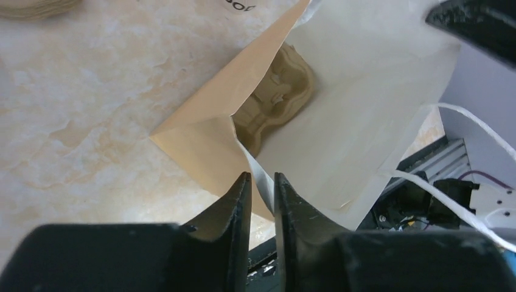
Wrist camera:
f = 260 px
approach-axis distance from fingertips to the paper bag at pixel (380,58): 18 centimetres
the paper bag horizontal offset from tool tip: right by 13 centimetres
